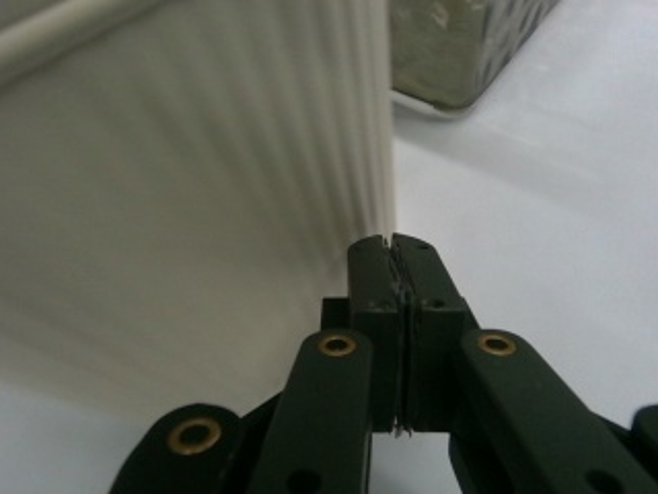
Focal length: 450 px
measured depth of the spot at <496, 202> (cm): 16.0
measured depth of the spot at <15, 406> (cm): 15.1
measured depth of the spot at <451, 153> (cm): 17.4
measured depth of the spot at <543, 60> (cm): 19.2
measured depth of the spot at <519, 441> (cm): 5.2
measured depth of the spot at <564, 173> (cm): 16.2
